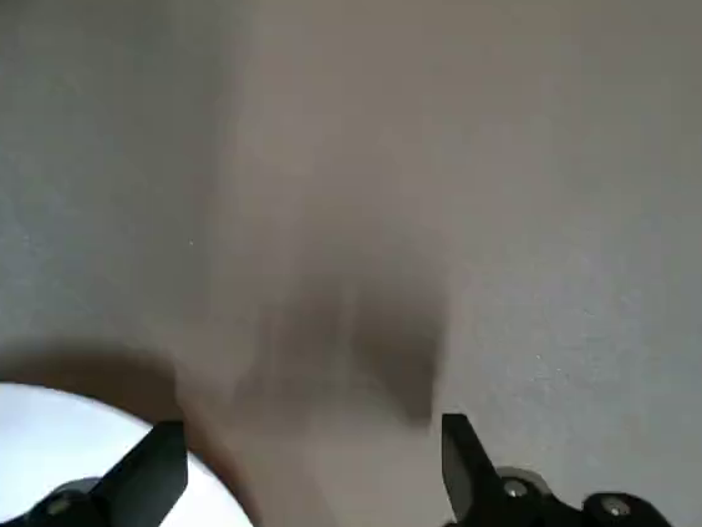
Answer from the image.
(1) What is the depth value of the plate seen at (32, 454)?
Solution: 15.6 cm
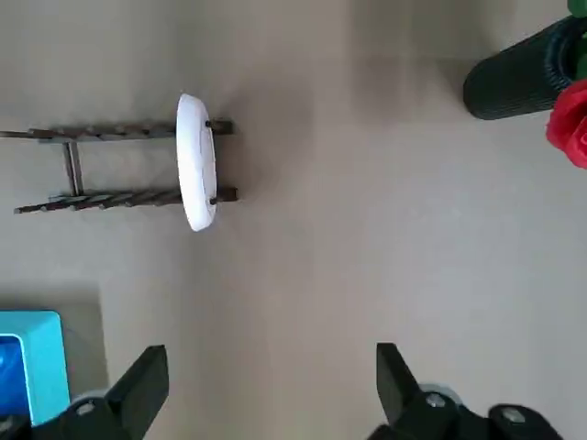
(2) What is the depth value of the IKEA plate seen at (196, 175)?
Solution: 41.6 cm
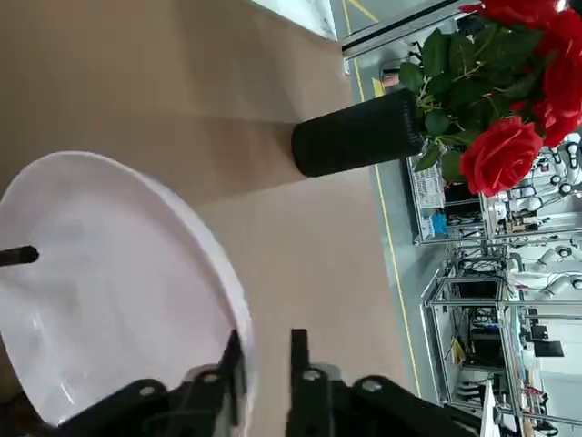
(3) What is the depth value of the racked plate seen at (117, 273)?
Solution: 16.9 cm
